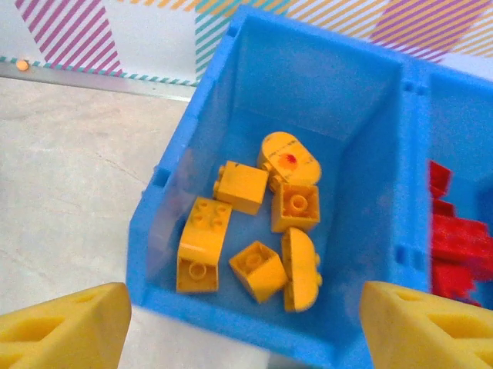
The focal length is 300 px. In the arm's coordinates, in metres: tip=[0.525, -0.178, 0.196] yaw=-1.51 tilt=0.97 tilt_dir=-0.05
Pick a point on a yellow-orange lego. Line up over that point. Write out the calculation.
Yellow-orange lego: pixel (257, 265)
Where the gripper would land: (215, 326)
Error right in the picture ≈ 0.034 m
Error up in the picture ≈ 0.046 m
Picture right, in the arm's axes = (cos(yaw), sin(yaw)) = (cos(-1.51), sin(-1.51)) = (0.061, -0.998)
Picture up, in the arm's axes = (-sin(yaw), cos(yaw)) = (0.998, 0.061)
Move = error right * picture right + error up * picture up = 0.034 * (0.061, -0.998) + 0.046 * (0.998, 0.061) = (0.048, -0.031) m
New position = tip + move = (0.525, -0.178) + (0.048, -0.031) = (0.573, -0.209) m
Length of the move = sqrt(0.048^2 + (-0.031)^2) = 0.057 m
Lined up before moving (within 0.02 m)? 0.057 >= 0.02, so no
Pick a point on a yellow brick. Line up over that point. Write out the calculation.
Yellow brick: pixel (295, 201)
Where the gripper would land: (215, 326)
Error right in the picture ≈ 0.065 m
Error up in the picture ≈ 0.098 m
Picture right, in the arm's axes = (cos(yaw), sin(yaw)) = (cos(-1.51), sin(-1.51)) = (0.061, -0.998)
Picture up, in the arm's axes = (-sin(yaw), cos(yaw)) = (0.998, 0.061)
Move = error right * picture right + error up * picture up = 0.065 * (0.061, -0.998) + 0.098 * (0.998, 0.061) = (0.102, -0.059) m
New position = tip + move = (0.525, -0.178) + (0.102, -0.059) = (0.627, -0.237) m
Length of the move = sqrt(0.102^2 + (-0.059)^2) = 0.118 m
Lined up before moving (within 0.02 m)? 0.118 >= 0.02, so no
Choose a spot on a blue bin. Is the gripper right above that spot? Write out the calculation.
Blue bin: pixel (360, 103)
Where the gripper would land: (215, 326)
Error right in the picture ≈ 0.121 m
Error up in the picture ≈ 0.182 m
Picture right, in the arm's axes = (cos(yaw), sin(yaw)) = (cos(-1.51), sin(-1.51)) = (0.061, -0.998)
Picture up, in the arm's axes = (-sin(yaw), cos(yaw)) = (0.998, 0.061)
Move = error right * picture right + error up * picture up = 0.121 * (0.061, -0.998) + 0.182 * (0.998, 0.061) = (0.189, -0.110) m
New position = tip + move = (0.525, -0.178) + (0.189, -0.110) = (0.714, -0.288) m
Length of the move = sqrt(0.189^2 + (-0.110)^2) = 0.219 m
Lined up (within 0.02 m)? 0.219 >= 0.02, so no
